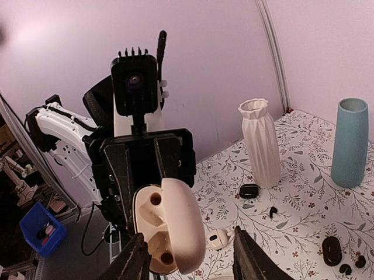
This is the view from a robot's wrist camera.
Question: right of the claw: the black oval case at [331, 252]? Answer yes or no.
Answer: yes

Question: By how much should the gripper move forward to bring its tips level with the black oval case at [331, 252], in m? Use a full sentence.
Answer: Counting only the direction the gripper points, the black oval case at [331, 252] is ahead of the jaw tips by 0.092 m.

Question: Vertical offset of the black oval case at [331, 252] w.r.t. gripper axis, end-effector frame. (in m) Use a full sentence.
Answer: To line the gripper up with the black oval case at [331, 252] in its own frame, it must move 0.229 m down.

